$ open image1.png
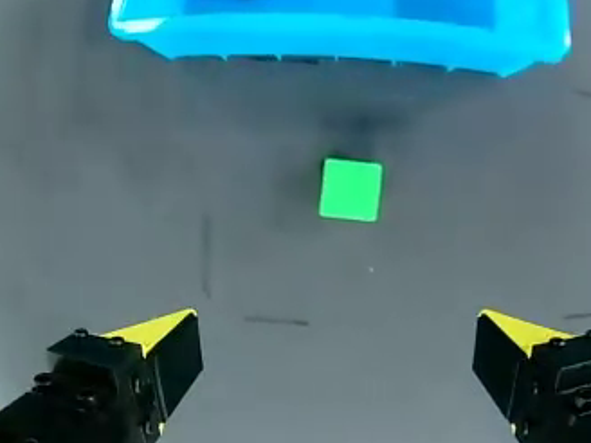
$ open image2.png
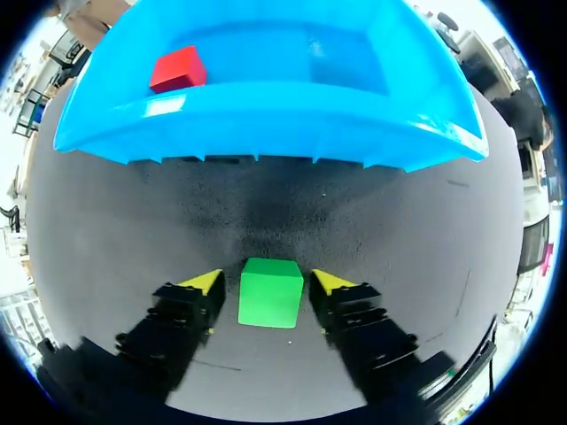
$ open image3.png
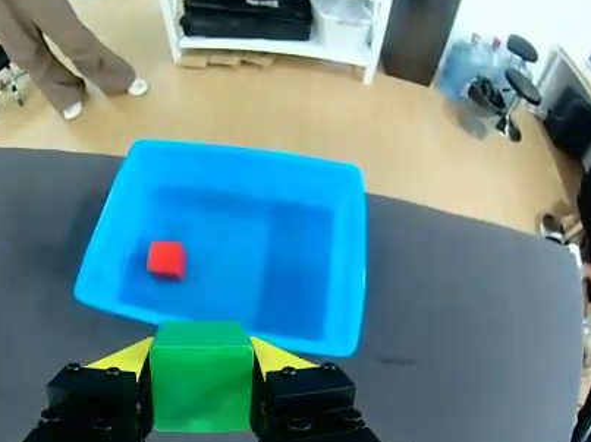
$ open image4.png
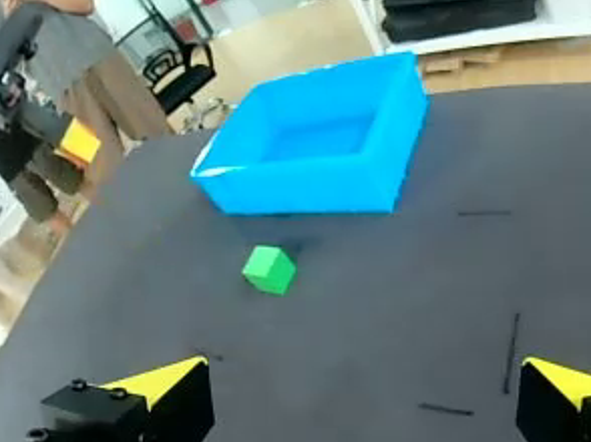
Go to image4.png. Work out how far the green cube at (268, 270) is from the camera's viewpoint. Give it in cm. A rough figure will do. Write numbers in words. Thirty-seven centimetres
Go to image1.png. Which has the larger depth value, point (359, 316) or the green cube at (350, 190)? Point (359, 316)
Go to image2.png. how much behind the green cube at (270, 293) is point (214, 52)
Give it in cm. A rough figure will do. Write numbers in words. Three centimetres
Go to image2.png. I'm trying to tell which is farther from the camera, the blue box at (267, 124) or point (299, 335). Point (299, 335)
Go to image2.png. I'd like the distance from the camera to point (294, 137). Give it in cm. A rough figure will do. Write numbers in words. Eight centimetres
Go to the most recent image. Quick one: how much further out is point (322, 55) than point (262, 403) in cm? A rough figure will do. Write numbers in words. Two hundred seventeen centimetres
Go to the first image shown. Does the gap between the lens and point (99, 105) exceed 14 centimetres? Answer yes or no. Yes
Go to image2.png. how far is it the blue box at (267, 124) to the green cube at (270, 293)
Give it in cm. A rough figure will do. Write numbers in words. Seven centimetres
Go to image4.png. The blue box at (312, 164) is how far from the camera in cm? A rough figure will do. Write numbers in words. Thirty-six centimetres
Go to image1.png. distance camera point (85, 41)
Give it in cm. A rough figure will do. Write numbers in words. Twenty-three centimetres
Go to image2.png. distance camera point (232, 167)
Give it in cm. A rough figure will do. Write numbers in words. Eleven centimetres
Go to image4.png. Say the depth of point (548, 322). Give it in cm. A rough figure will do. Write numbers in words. Twenty-four centimetres
